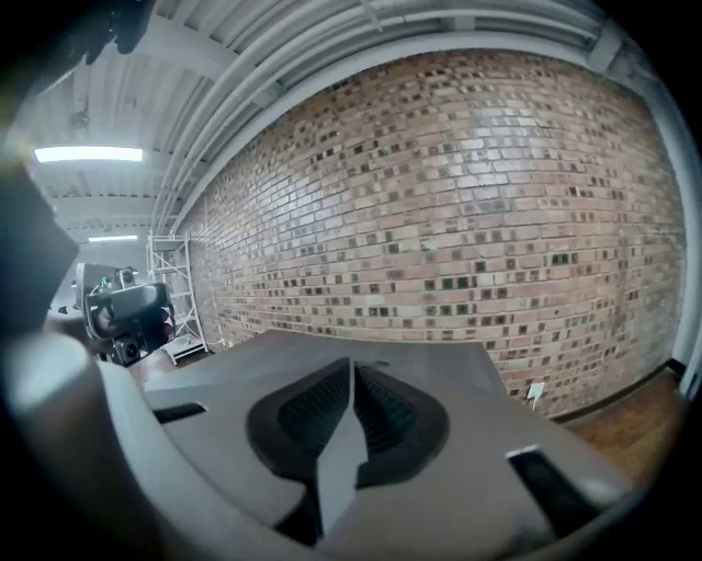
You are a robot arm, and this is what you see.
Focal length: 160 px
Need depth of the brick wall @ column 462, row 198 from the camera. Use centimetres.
around 59.2 centimetres
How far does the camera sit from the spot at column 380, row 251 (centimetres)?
around 77.5 centimetres
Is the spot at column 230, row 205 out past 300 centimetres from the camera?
no
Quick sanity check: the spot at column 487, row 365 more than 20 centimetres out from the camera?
yes
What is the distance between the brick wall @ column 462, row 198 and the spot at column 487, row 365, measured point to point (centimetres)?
around 64.9 centimetres
